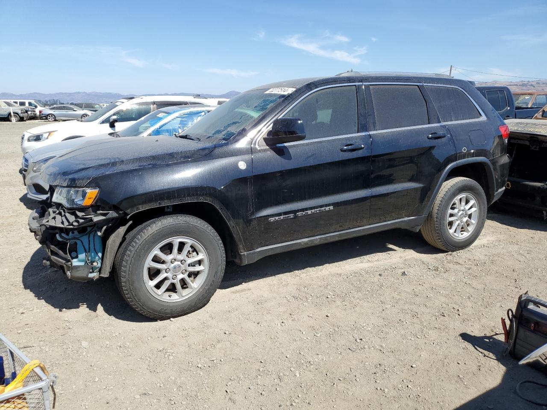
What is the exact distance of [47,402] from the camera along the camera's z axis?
211 centimetres

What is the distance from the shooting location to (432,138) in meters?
4.48

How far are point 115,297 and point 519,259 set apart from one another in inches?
171

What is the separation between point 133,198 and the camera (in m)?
3.23

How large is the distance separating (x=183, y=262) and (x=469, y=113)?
363 cm

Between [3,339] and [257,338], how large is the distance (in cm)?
168

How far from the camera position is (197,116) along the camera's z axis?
765 cm

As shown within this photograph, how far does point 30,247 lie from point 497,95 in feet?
41.3

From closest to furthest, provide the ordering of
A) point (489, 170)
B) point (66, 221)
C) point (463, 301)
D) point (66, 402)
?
point (66, 402) → point (66, 221) → point (463, 301) → point (489, 170)

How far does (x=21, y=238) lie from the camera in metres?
5.40

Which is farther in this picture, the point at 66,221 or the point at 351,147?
the point at 351,147

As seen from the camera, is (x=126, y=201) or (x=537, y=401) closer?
(x=537, y=401)

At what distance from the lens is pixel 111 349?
3.16 metres

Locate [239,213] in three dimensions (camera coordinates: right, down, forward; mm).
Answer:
(-288, 74, 3615)

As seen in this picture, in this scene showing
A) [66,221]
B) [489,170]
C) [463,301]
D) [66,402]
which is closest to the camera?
[66,402]

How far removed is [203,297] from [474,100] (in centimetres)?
380

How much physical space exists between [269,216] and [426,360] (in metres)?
1.66

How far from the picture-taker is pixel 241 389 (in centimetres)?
273

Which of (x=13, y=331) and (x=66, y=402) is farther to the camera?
(x=13, y=331)

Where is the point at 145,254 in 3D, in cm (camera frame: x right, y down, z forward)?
(-99, 38, 329)

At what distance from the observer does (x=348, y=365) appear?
116 inches

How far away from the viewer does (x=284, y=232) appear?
3.86 metres

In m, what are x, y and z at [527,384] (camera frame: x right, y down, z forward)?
(1.66, 1.17, 2.77)
